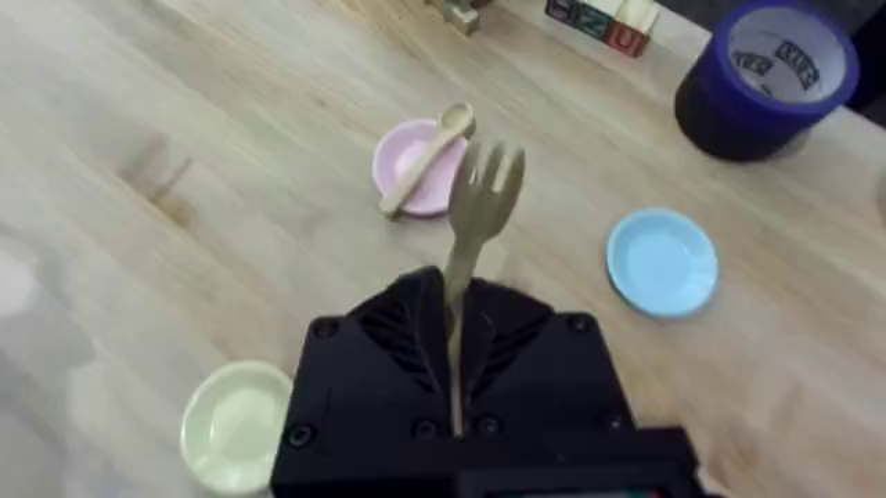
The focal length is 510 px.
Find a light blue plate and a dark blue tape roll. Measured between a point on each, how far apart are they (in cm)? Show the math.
Light blue plate: pixel (662, 260), depth ≈ 37.3 cm
Dark blue tape roll: pixel (766, 76), depth ≈ 40.4 cm
Difference in the image plane ≈ 17.5 cm
Depth difference = 40.4 - 37.3 = 3.1 cm
Distance = √(difference in the image plane² + depth difference²) = √(17.5² + 3.1²) = 17.8 cm
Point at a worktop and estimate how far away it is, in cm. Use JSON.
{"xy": [165, 112], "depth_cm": 41.2}
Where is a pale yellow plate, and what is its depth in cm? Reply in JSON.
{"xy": [238, 423], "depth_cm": 33.3}
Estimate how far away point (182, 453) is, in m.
0.328
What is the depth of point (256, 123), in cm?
41.0
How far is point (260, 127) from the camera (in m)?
0.409
